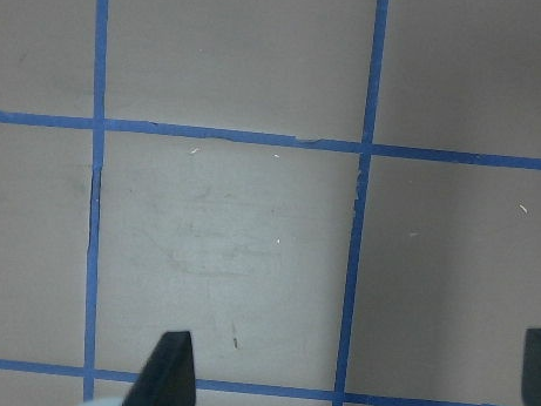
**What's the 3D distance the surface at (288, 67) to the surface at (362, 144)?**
9.4 cm or so.

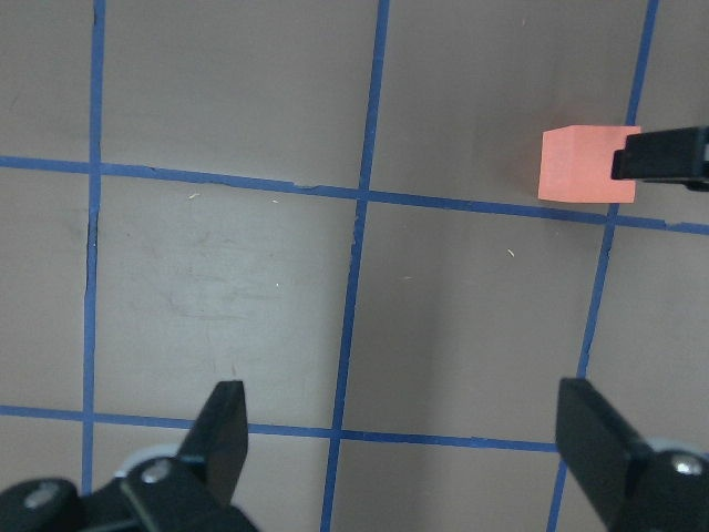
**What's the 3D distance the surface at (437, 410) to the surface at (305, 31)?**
37.7 cm or so.

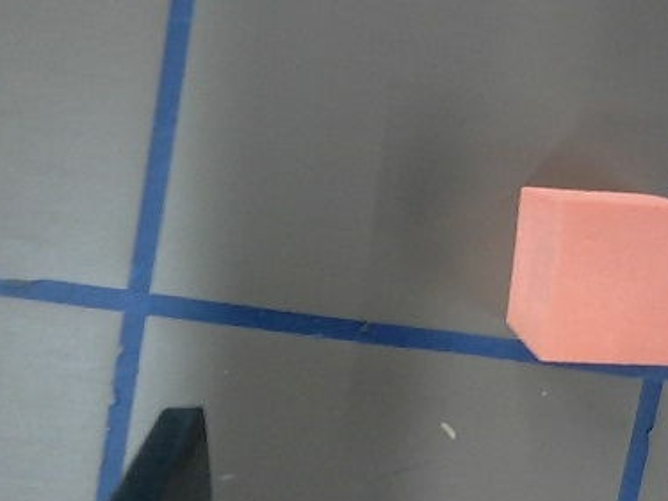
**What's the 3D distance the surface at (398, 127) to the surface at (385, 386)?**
11.7 cm or so.

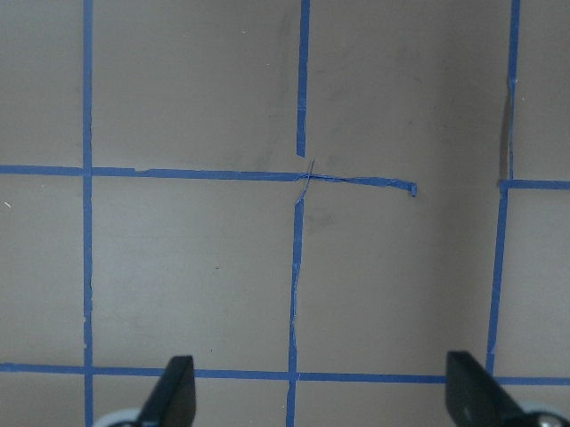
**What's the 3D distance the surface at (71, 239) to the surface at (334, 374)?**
34.8 cm or so.

